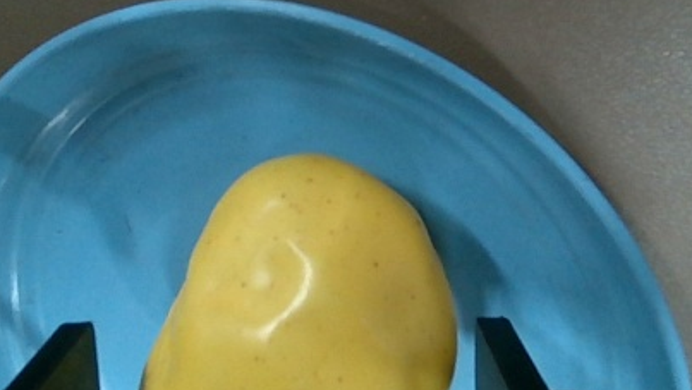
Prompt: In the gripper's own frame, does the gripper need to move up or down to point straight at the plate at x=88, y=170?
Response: It's up.

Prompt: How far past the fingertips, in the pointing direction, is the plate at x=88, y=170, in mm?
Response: About 20 millimetres, forward only.

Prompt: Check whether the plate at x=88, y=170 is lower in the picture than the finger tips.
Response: No.

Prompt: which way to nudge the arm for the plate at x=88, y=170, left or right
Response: From what I can see, left.

